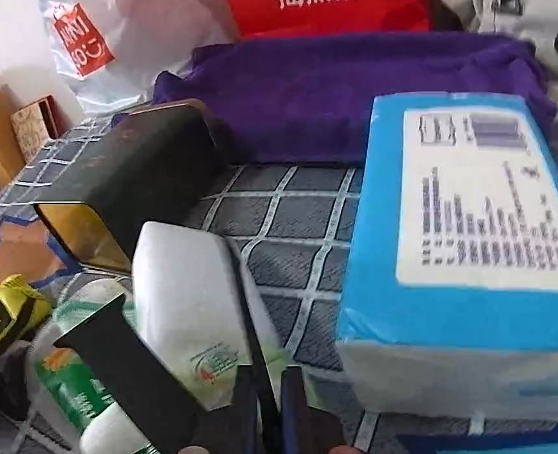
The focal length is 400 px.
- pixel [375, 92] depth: 34.6 cm
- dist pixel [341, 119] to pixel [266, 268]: 10.9 cm
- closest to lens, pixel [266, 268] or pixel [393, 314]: Pixel [393, 314]
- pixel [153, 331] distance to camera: 13.3 cm
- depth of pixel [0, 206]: 41.0 cm
